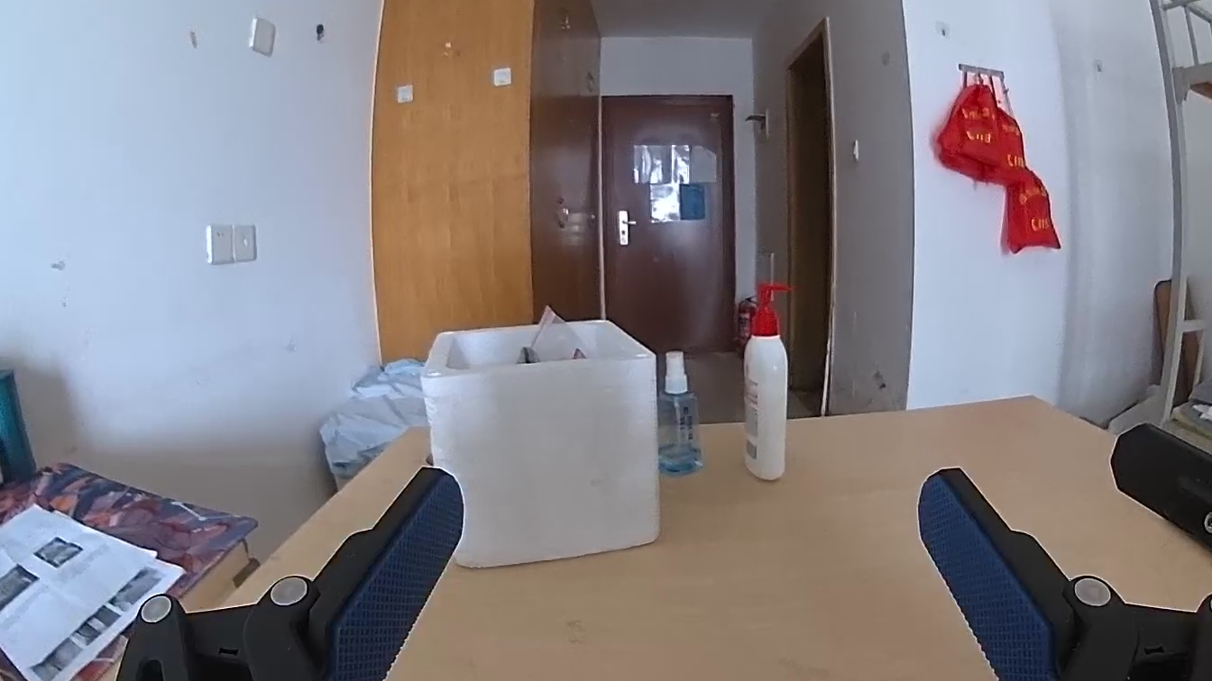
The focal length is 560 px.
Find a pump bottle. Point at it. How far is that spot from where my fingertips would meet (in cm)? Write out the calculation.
Where the fingertips would meet: pixel (687, 457), depth ≈ 13.1 cm
Pump bottle: pixel (766, 387), depth ≈ 53.6 cm
Forward = object depth - fingertip depth = 53.6 - 13.1 = 40.5 cm
Right of the fingertips ≈ 7.6 cm
Down from the fingertips ≈ 3.9 cm
Straight-line distance = √(forward² + right² + down²) = √(40.5² + 7.6² + 3.9²) = 41.4 cm
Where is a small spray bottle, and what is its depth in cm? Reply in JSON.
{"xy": [680, 416], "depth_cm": 56.3}
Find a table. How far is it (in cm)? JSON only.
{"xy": [730, 631], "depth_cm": 32.1}
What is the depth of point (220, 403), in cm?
89.9
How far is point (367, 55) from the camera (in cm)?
153.3
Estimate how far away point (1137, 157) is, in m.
1.754
